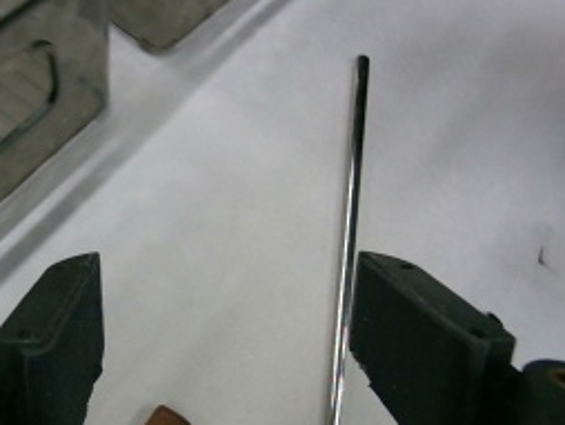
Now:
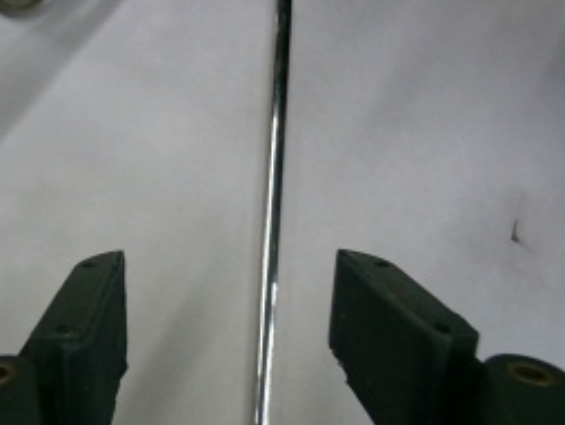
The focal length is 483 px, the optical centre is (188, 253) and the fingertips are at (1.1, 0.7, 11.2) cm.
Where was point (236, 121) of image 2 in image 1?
[322, 149]
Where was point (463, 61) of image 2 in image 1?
[504, 118]
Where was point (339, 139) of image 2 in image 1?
[402, 170]
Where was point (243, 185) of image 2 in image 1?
[327, 197]
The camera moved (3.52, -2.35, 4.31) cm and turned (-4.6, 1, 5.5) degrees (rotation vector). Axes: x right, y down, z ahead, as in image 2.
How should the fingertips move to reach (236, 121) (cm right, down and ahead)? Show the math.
Match in image 1: (322, 149)
Lens distortion: small
Corrected for the turn = (322, 149) rotated by (4.6, -1, -5.5) degrees = (303, 96)
Parallax in x = 303 − 236 = 67 px
Pixels from centre = 303 − 188 = 115 px
Depth = (focal length × move right − pixels from centre × move ahead) ÷ parallax = (483 × 3.52 − 115 × 4.31) ÷ 67 = (1700.16 − 495.65) ÷ 67 = 1204.51 ÷ 67 = 18.0 cm
Right of the camera = (x − centre x) × depth ÷ focal length = (236 − 188) × 18.0 ÷ 483 = 1.8 cm
Down from the camera = (y − centre y) × depth ÷ focal length = (121 − 253) × 18.0 ÷ 483 = -4.9 cm
Offset = (right, down, depth) − fingertips = (1.8, -4.9, 18.0) − (1.1, 0.7, 11.2) = (0.7, -5.6, 6.8) cm
Would the fingertips close on that exact spot? no
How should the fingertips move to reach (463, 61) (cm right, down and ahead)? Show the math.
Match in image 1: (504, 118)
Lens distortion: small
Corrected for the turn = (504, 118) rotated by (4.6, -1, -5.5) degrees = (484, 47)
Parallax in x = 484 − 463 = 21 px
Pixels from centre = 484 − 188 = 296 px
Depth = (focal length × move right − pixels from centre × move ahead) ÷ parallax = (483 × 3.52 − 296 × 4.31) ÷ 21 = (1700.16 − 1275.76) ÷ 21 = 424.4 ÷ 21 = 20.2 cm
Right of the camera = (x − centre x) × depth ÷ focal length = (463 − 188) × 20.2 ÷ 483 = 11.5 cm
Down from the camera = (y − centre y) × depth ÷ focal length = (61 − 253) × 20.2 ÷ 483 = -8.0 cm
Offset = (right, down, depth) − fingertips = (11.5, -8.0, 20.2) − (1.1, 0.7, 11.2) = (10.4, -8.7, 9.0) cm
Would the fingertips close on that exact spot? no
